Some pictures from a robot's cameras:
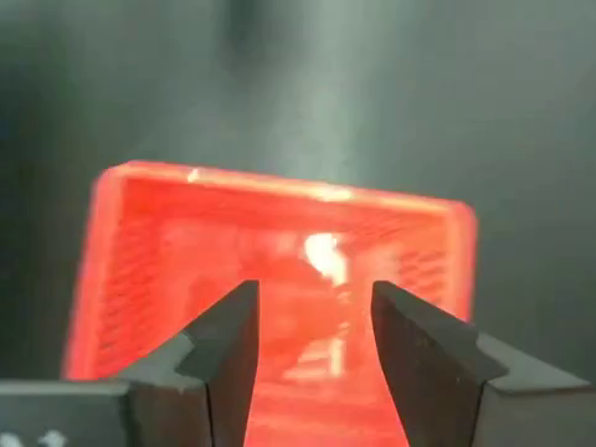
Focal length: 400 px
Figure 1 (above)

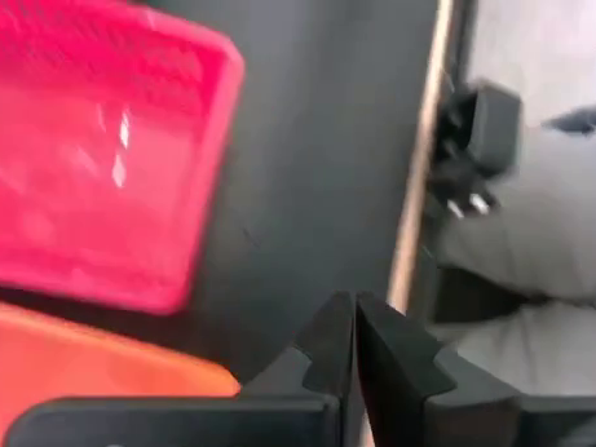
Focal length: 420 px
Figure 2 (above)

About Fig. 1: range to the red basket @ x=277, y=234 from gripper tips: 0.125 m
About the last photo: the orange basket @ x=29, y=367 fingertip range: 0.176 m
